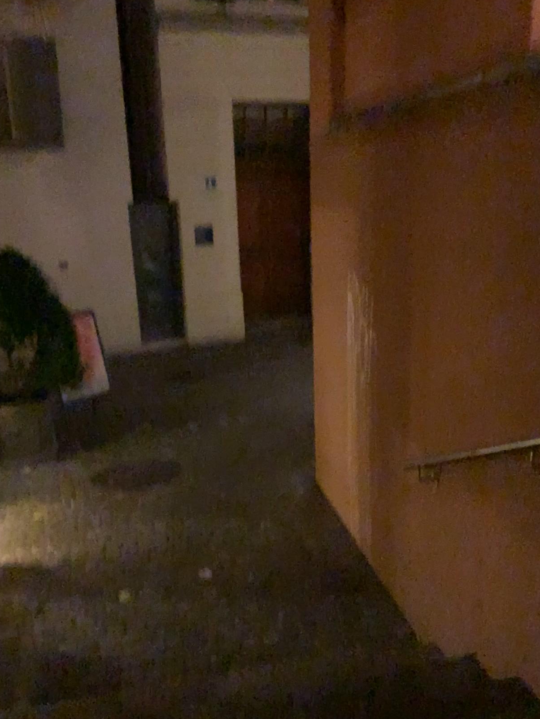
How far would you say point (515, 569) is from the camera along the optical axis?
7.93 feet

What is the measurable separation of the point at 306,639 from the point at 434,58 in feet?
8.75

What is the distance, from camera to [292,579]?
408 cm

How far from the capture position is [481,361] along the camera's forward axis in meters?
2.56

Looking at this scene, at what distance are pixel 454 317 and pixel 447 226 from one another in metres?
0.35

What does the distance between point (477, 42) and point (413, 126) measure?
1.51ft

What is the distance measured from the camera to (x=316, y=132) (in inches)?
173

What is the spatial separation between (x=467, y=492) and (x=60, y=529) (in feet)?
9.91

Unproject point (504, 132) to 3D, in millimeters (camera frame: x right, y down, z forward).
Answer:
(754, -728, 2311)

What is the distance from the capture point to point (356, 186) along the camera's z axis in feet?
12.4

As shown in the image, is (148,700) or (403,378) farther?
(403,378)

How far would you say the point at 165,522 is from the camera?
4.86m

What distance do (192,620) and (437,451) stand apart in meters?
1.62

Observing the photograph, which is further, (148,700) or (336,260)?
(336,260)

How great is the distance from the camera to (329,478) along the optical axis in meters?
4.74

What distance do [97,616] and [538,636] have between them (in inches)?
92.4

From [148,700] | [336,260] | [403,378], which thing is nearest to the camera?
[148,700]

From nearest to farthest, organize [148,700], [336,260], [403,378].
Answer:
1. [148,700]
2. [403,378]
3. [336,260]

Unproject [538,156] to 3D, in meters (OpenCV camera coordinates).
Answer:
(0.80, -0.60, 2.13)

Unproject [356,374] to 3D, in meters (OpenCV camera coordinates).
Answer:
(0.47, 0.08, 3.91)

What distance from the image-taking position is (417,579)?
3.30m

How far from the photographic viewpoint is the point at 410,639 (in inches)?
130
